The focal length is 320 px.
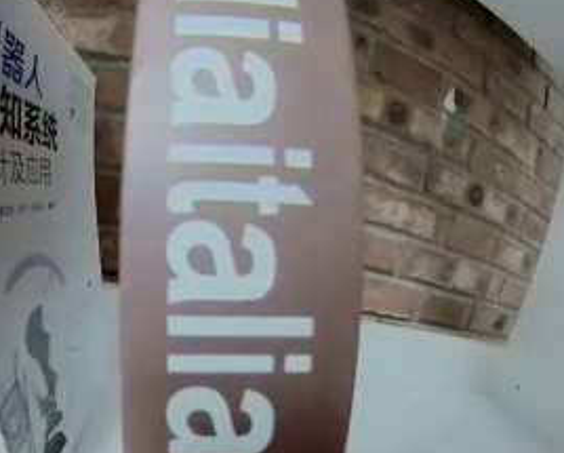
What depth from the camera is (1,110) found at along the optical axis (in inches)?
3.86

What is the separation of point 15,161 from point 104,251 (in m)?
0.229

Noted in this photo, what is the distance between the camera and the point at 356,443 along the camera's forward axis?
237 mm

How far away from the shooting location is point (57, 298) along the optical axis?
6.09 inches

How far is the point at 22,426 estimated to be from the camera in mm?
91

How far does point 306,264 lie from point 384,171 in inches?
15.54

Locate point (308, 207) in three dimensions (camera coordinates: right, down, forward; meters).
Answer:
(0.005, -0.004, 0.061)

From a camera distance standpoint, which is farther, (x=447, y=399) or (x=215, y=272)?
(x=447, y=399)

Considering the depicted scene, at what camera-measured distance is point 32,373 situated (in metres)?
0.111

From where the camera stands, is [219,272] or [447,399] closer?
[219,272]

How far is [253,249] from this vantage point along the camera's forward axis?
5.6 cm

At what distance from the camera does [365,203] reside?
421 millimetres

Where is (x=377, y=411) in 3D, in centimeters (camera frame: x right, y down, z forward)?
(10.9, 18.5, 29.8)

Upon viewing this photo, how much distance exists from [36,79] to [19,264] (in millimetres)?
96

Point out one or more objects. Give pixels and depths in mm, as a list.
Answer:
- white book [32,253]: 127 mm
- upright brown book [209,293]: 53 mm

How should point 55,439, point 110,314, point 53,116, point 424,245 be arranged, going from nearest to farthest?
point 55,439, point 53,116, point 110,314, point 424,245

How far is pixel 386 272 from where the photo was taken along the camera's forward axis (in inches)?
17.61

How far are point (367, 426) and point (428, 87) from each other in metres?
0.421
